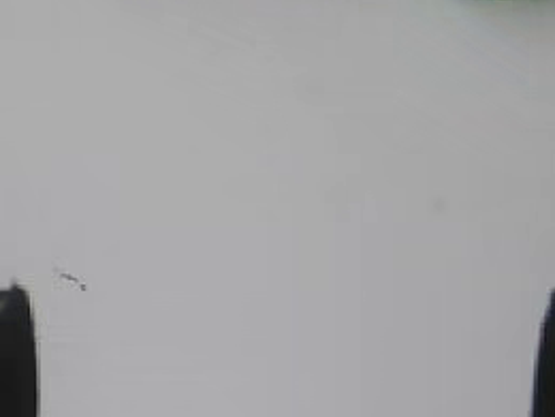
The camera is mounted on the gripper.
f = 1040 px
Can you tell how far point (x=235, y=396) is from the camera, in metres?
0.386 metres
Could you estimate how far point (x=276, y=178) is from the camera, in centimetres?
44.9 centimetres
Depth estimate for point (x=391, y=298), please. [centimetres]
41.5 centimetres
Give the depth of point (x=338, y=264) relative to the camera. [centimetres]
42.3 centimetres
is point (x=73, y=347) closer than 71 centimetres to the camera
yes
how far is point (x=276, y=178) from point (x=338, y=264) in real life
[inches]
2.0 inches
